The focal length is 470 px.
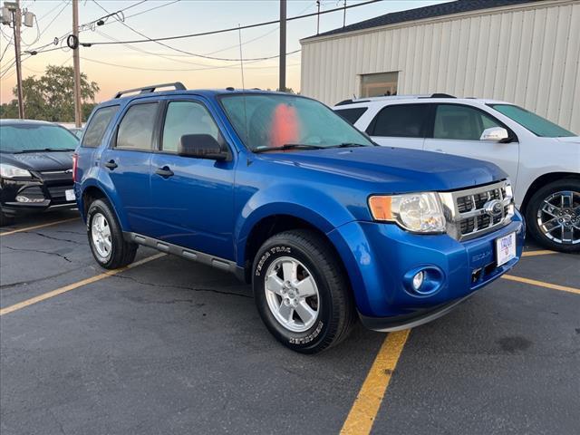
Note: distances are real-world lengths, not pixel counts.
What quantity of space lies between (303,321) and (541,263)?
3.29m

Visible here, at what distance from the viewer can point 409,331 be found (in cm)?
346

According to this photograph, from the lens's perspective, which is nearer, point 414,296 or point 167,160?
point 414,296

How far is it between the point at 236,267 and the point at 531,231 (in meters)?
3.94

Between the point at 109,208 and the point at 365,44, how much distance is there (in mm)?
10683

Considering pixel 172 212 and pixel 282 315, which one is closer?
pixel 282 315

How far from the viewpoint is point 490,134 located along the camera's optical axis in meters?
5.31

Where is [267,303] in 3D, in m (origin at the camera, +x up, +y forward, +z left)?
(-0.59, 3.21, 0.15)

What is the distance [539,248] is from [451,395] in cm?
374

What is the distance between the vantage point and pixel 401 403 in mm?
2543

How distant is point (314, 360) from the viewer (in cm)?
303

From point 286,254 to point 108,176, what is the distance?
97.6 inches

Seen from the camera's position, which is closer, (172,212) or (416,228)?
(416,228)

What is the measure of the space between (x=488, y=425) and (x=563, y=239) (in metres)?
3.85

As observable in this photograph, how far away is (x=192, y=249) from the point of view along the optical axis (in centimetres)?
383

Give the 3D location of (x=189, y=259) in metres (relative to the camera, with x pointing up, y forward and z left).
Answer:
(-0.35, 3.91, 0.84)

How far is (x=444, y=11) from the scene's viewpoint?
12359 millimetres

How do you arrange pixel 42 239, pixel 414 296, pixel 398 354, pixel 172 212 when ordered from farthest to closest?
1. pixel 42 239
2. pixel 172 212
3. pixel 398 354
4. pixel 414 296

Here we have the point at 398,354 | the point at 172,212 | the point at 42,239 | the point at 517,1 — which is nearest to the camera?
the point at 398,354

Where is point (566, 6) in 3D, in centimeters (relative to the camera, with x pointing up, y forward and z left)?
(443, 982, -582)

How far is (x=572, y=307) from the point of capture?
3.80m

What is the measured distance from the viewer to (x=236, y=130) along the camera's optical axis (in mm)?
3465

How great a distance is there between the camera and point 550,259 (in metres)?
5.16
